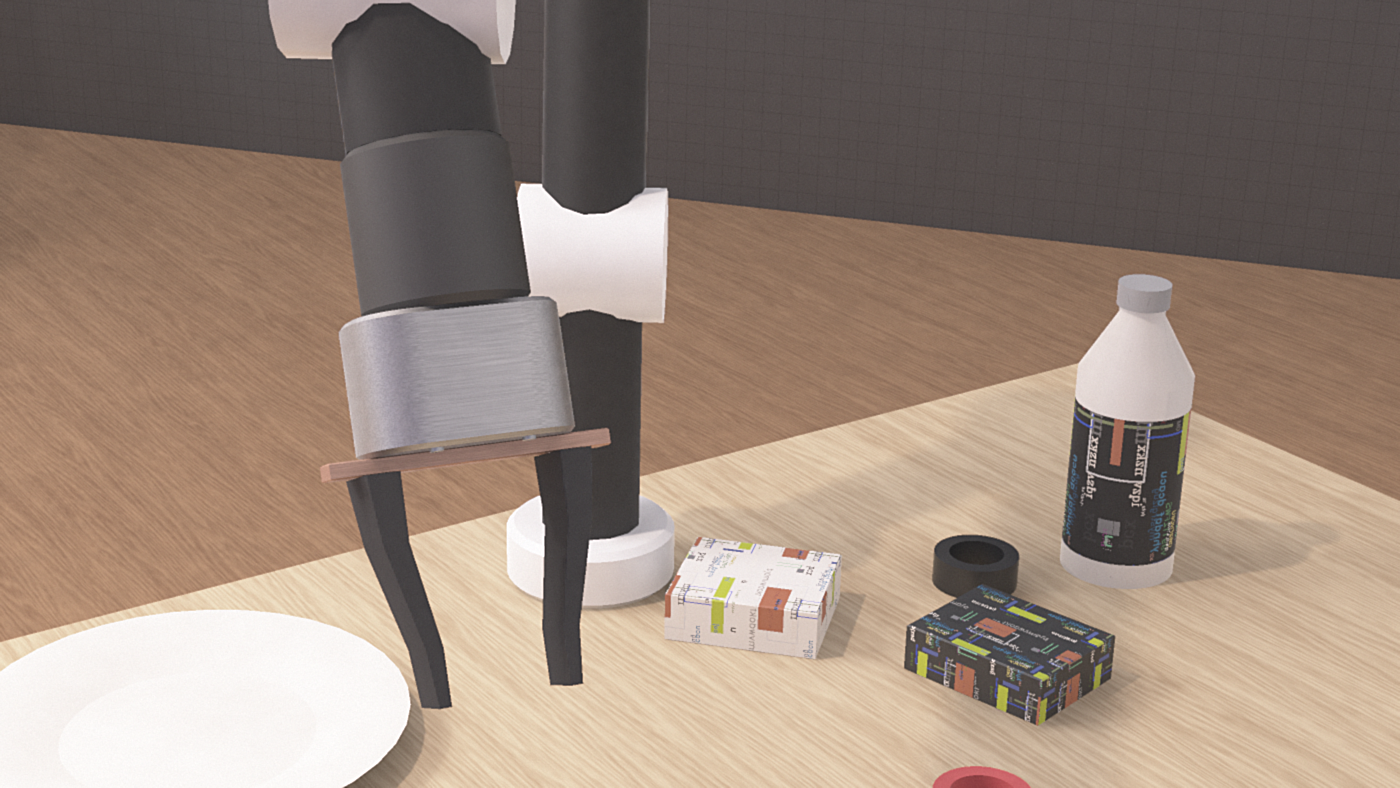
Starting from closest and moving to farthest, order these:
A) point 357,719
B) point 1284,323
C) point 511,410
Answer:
point 511,410 → point 357,719 → point 1284,323

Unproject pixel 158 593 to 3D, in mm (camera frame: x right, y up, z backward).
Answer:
(-652, -240, -2644)

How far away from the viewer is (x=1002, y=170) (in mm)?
4016

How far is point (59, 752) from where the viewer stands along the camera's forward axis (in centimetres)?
107.7

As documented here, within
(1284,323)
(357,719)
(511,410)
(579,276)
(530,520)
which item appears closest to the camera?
(511,410)

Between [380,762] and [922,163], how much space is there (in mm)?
3087

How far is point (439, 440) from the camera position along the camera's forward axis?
755mm

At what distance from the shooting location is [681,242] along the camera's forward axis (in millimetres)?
3973

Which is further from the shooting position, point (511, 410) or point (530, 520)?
point (530, 520)

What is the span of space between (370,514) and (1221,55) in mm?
3295

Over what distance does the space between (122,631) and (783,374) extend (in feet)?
7.377

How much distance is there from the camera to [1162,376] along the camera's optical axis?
1.238 meters

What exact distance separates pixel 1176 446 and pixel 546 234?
38.2 cm

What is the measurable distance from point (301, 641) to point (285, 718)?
0.215 feet

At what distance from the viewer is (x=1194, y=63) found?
384.7 centimetres

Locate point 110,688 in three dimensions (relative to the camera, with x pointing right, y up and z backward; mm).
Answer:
(-305, -152, -1135)

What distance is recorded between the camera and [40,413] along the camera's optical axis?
315.6 centimetres

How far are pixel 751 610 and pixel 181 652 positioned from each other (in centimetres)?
30.4

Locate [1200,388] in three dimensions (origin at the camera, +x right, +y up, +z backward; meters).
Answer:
(0.765, 0.008, -3.359)

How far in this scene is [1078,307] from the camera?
369.4 cm

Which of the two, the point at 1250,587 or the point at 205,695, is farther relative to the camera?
the point at 1250,587

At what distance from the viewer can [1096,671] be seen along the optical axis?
3.818ft
